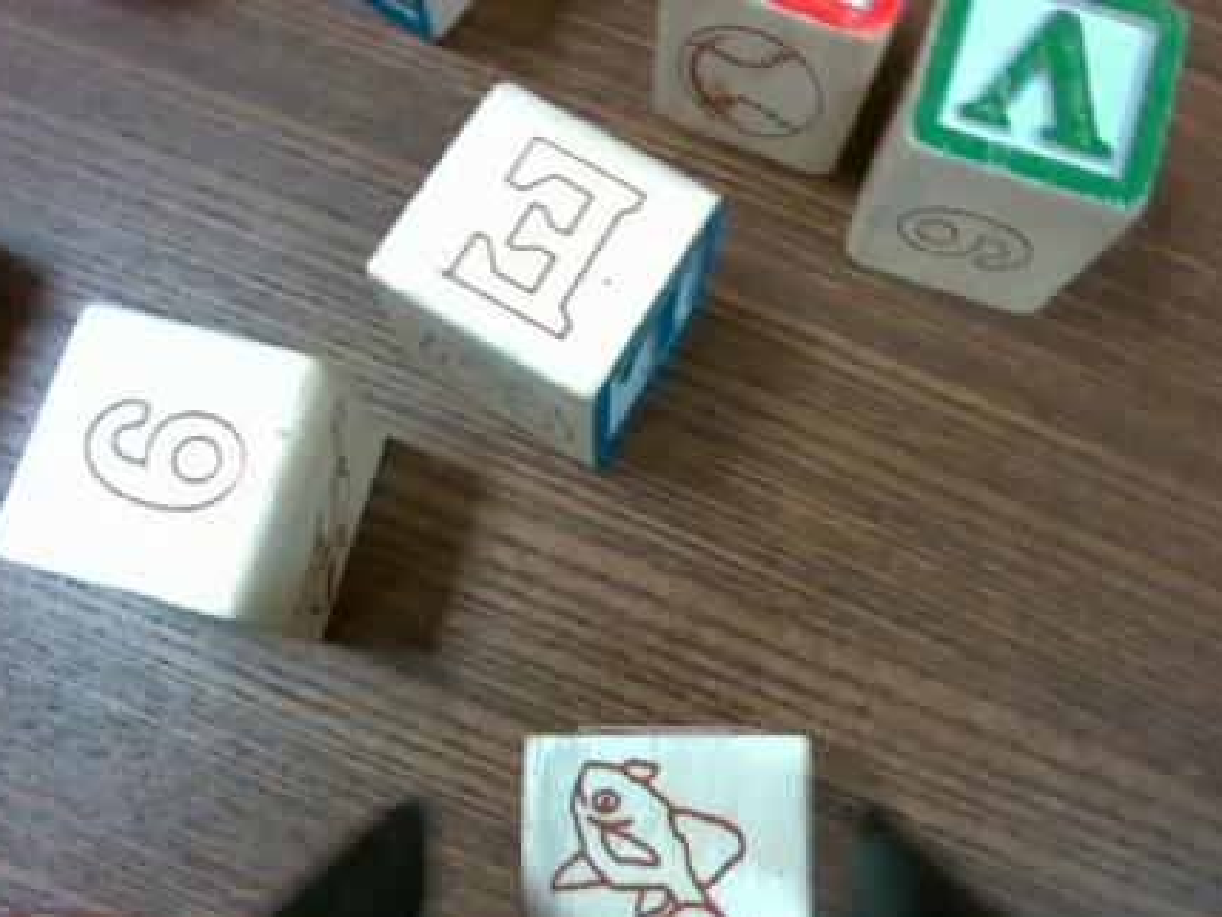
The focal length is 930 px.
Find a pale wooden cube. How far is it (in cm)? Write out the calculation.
Pixel: (1018, 160)
Opposite edges: (906, 97), (1152, 179)
Size in pixels = √((1152 - 906)² + (179 - 97)²) = 259 px
Actual size ≈ 3.1 cm
Distance = focal length × actual size / size in pixels = 930 × 3.1 / 259 = 11.1 cm
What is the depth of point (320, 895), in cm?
7.1
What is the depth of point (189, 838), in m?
0.121
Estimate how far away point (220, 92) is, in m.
0.144
